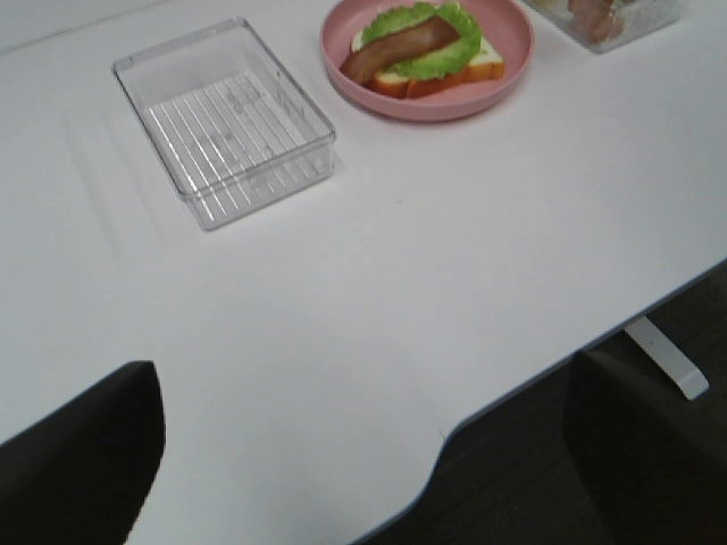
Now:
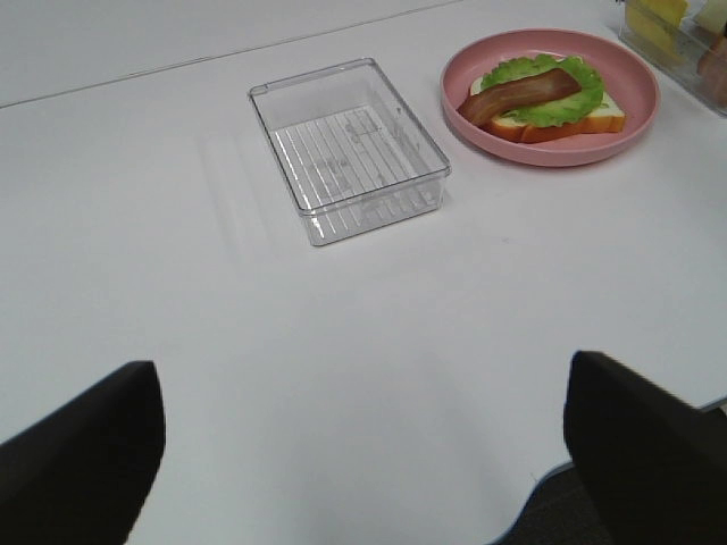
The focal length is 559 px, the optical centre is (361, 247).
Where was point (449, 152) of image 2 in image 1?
[334, 115]
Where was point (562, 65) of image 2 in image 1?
[440, 12]
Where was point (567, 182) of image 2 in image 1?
[454, 134]
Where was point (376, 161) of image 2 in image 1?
[262, 131]
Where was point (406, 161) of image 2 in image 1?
[293, 128]
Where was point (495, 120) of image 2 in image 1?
[379, 77]
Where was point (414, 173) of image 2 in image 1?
[302, 140]
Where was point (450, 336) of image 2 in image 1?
[353, 305]
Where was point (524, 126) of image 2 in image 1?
[407, 81]
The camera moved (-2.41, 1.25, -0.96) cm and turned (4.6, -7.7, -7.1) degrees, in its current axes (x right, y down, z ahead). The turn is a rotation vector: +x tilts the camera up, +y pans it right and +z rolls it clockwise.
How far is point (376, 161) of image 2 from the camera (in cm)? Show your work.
Same point in image 1: (262, 131)
Lens distortion: small
Without the rotation = (262, 131) rotated by (-4.6, 7.7, 7.1) degrees = (351, 172)
Disparity in x = 351 − 376 = -25 px
Pixels from centre = 351 − 361 = -10 px
Depth = (focal length × move right − pixels from centre × move ahead) ÷ disparity = (559 × (-2.41) − (-10) × (-0.96)) ÷ (-25) = (-1347.19 − 9.6) ÷ (-25) = -1356.79 ÷ (-25) = 54.3 cm
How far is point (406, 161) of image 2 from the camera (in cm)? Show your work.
Same point in image 1: (293, 128)
Lens distortion: small
Without the rotation = (293, 128) rotated by (-4.6, 7.7, 7.1) degrees = (381, 172)
Disparity in x = 381 − 406 = -25 px
Pixels from centre = 381 − 361 = 20 px
Depth = (focal length × move right − pixels from centre × move ahead) ÷ disparity = (559 × (-2.41) − 20 × (-0.96)) ÷ (-25) = (-1347.19 − (-19.2)) ÷ (-25) = -1327.99 ÷ (-25) = 53.1 cm
